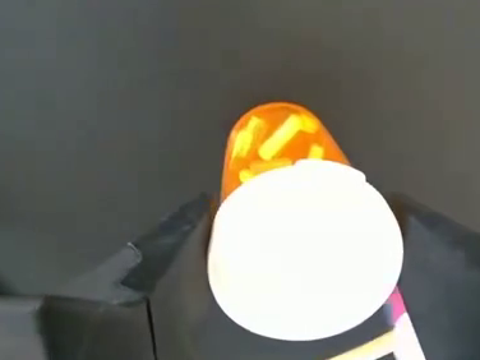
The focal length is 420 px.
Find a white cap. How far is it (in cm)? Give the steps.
Location: (307, 238)
Opposite edges: (211, 283), (396, 221)
Size in pixels = √((396 - 211)² + (283 - 221)²) = 195 px
True size ≈ 4.3 cm
Depth = focal length · true size / size in pixels = 420 · 4.3 / 195 = 9.3 cm
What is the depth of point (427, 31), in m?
0.15
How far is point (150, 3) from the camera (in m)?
0.14
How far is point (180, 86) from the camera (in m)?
0.15
